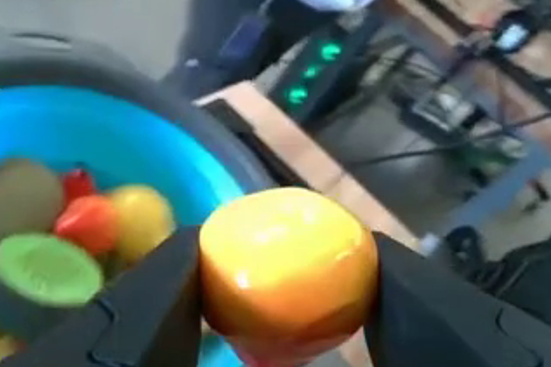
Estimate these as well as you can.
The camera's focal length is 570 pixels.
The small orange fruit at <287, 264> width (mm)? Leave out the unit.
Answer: 30
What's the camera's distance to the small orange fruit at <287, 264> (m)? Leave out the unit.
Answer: 0.086
